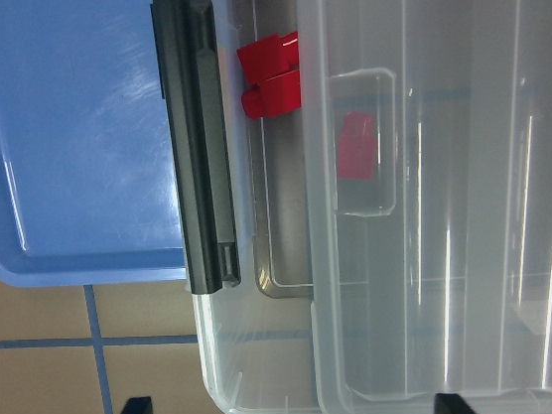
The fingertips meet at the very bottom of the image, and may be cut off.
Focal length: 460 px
(1) If the end effector should aim straight at the lid at (57, 103), what in-plane move is needed in mm?
Solution: 205 left and 156 up
(2) How far does the hand need to go straight ahead to be even with the lid at (57, 103) in mm? Number only.
Solution: 301
